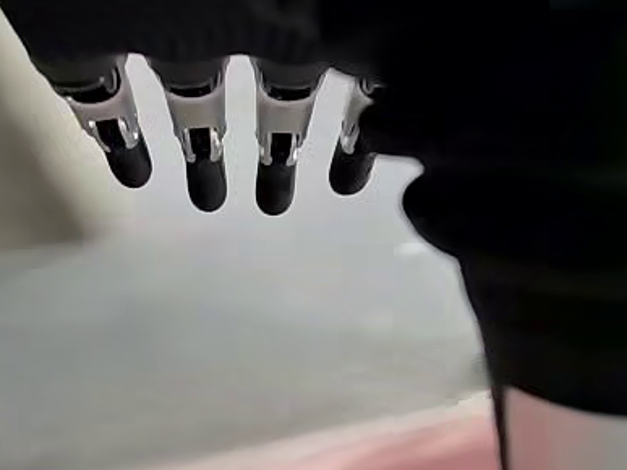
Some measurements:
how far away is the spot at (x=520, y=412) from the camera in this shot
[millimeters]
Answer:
70
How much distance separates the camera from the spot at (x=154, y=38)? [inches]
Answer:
3.2
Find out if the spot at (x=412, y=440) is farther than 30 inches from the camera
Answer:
No.
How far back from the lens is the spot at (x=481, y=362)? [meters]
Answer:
0.313
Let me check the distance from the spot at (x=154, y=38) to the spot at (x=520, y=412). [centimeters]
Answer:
7.7
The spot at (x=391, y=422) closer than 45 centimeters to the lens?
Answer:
Yes.
